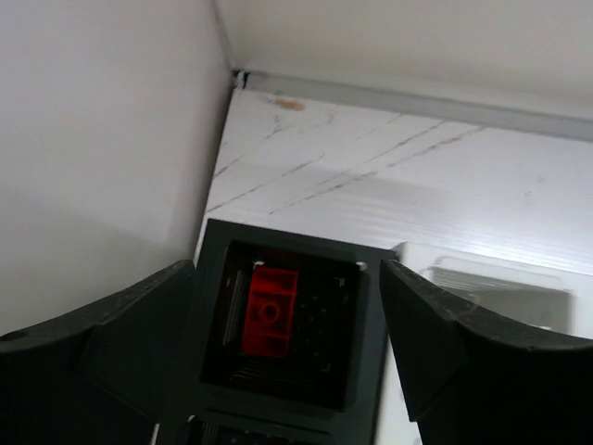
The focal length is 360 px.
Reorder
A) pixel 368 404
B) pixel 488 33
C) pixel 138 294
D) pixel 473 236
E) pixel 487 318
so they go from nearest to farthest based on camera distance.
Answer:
1. pixel 487 318
2. pixel 138 294
3. pixel 368 404
4. pixel 488 33
5. pixel 473 236

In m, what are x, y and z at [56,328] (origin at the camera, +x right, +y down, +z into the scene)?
(-0.054, 0.023, 0.080)

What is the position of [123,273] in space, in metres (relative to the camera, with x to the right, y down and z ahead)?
(-0.116, 0.030, 0.238)

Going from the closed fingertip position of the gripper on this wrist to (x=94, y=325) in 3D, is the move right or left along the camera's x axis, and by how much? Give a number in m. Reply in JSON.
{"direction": "left", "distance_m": 0.041}

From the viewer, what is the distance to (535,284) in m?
0.192

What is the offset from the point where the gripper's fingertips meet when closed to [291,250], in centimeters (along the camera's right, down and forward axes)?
(0.2, -0.4, 4.8)

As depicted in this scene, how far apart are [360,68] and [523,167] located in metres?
0.182

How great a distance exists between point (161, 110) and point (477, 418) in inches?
9.87

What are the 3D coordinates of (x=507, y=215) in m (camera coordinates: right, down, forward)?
(0.192, -0.011, 0.331)

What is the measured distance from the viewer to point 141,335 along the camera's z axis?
100 mm

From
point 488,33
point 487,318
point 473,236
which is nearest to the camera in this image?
point 487,318

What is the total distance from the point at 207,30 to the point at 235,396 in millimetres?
281

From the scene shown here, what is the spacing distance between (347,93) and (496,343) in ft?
1.131

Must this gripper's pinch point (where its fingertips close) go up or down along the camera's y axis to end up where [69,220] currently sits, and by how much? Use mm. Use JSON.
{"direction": "up", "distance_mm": 20}

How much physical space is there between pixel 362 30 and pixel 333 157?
0.361 ft

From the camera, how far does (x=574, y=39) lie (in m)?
0.275

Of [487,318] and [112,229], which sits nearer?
[487,318]

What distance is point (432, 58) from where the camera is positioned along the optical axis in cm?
32.4

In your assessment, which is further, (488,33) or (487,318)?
(488,33)

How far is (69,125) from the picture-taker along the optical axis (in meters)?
0.163

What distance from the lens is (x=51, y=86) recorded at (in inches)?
5.86

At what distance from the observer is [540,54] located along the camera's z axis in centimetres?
29.5

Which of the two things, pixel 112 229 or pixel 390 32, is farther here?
pixel 390 32

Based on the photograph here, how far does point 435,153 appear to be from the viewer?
344 millimetres

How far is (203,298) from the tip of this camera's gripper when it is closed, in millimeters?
65

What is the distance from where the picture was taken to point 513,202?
1.094 feet

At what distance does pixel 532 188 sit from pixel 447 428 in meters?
0.325
